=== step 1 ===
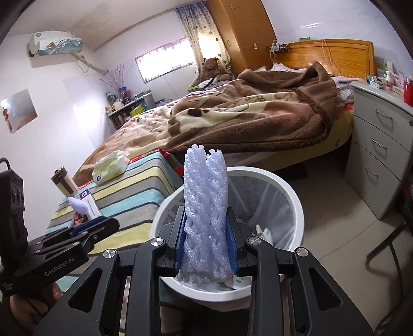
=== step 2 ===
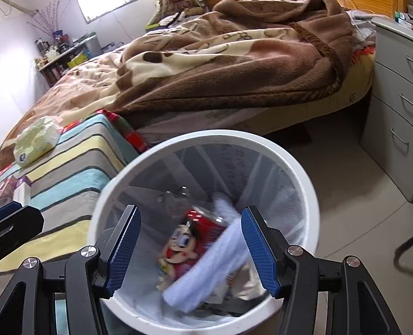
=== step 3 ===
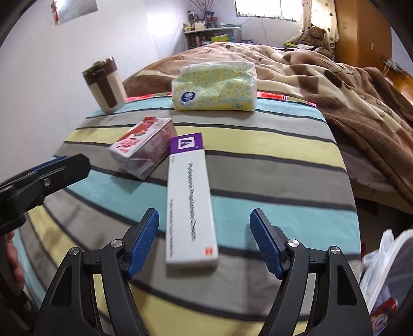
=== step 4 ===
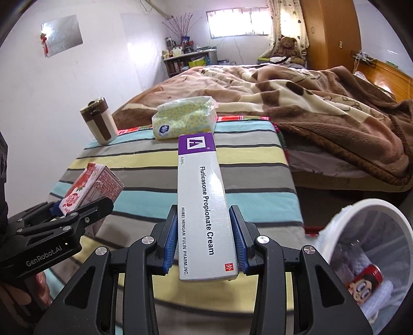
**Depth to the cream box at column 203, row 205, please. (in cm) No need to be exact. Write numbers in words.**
Eleven centimetres

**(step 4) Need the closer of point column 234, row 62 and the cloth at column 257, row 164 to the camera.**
The cloth at column 257, row 164

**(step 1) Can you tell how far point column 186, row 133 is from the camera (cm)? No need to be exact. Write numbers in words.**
Sixty-nine centimetres

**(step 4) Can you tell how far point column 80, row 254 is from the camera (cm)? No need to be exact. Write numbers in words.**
Seventeen centimetres

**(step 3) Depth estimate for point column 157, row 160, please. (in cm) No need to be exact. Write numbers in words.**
Eighteen centimetres

